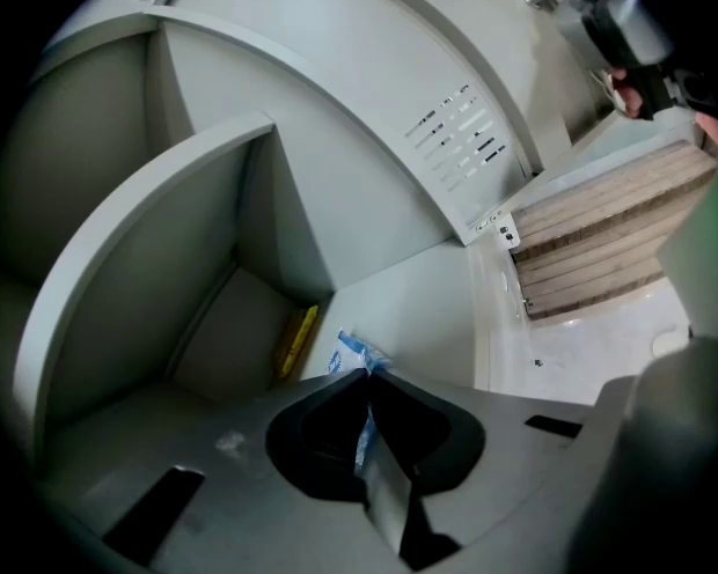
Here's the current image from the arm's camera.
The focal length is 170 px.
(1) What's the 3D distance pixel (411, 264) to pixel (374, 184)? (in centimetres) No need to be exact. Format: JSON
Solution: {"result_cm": 9}
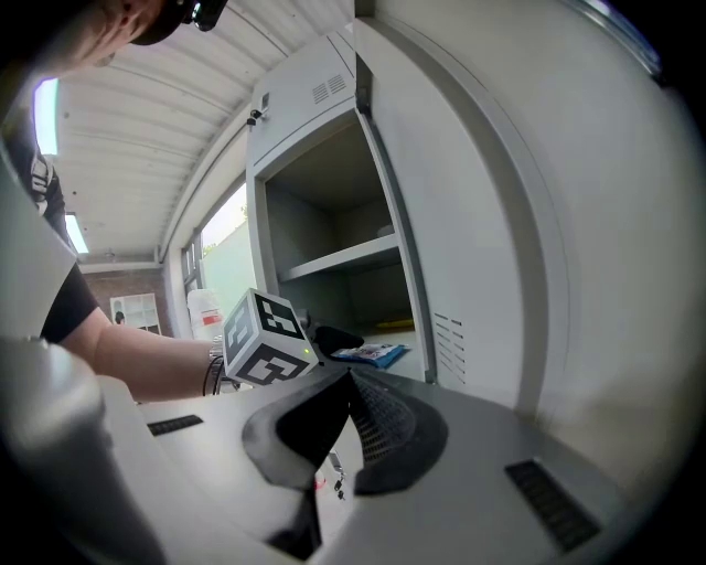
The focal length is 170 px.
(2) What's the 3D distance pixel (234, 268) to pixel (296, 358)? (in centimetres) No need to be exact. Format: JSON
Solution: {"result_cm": 194}
